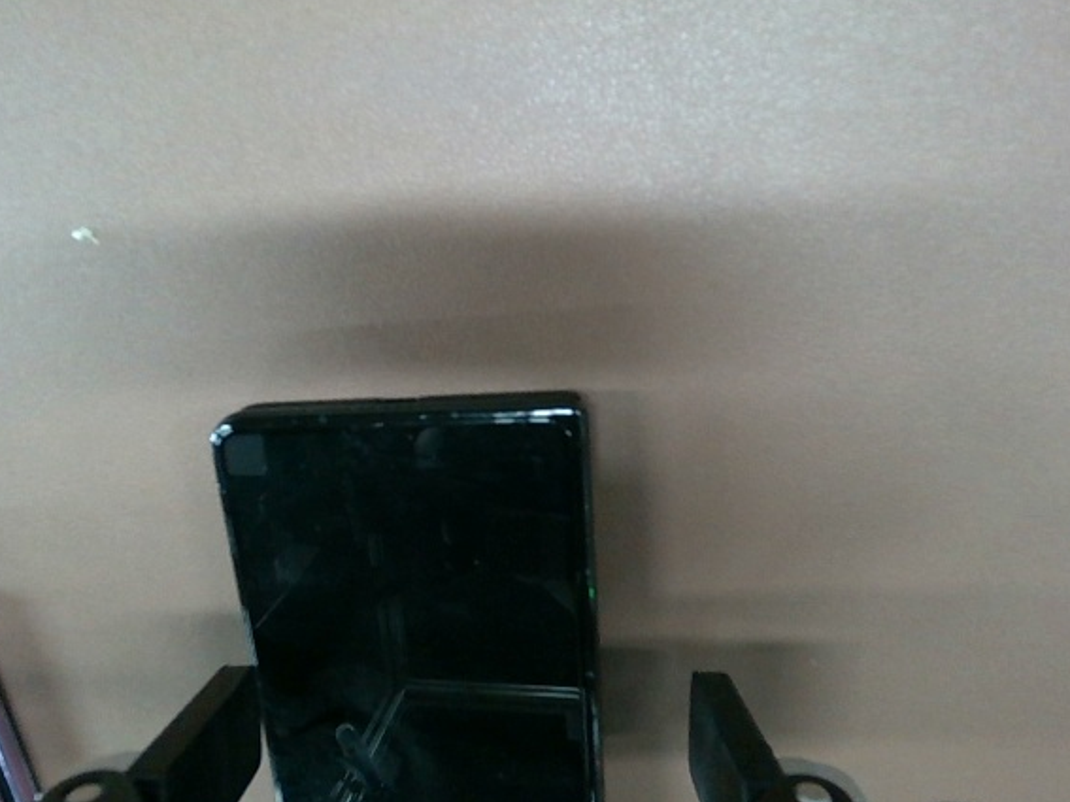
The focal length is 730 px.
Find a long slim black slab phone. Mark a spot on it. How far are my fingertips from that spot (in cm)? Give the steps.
Where the fingertips would meet: at (477, 686), depth ≈ 16.4 cm
Long slim black slab phone: at (416, 591), depth ≈ 13.7 cm
Forward = object depth − fingertip depth = 13.7 − 16.4 = -2.7 cm
Right of the fingertips ≈ -1.0 cm
Down from the fingertips ≈ -2.8 cm
Total distance = √(forward² + right² + down²) = √((-2.7)² + (-1.0)² + (-2.8)²) = 4.0 cm
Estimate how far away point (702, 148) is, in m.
0.119
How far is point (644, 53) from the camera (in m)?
0.116
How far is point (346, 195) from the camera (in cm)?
12.7
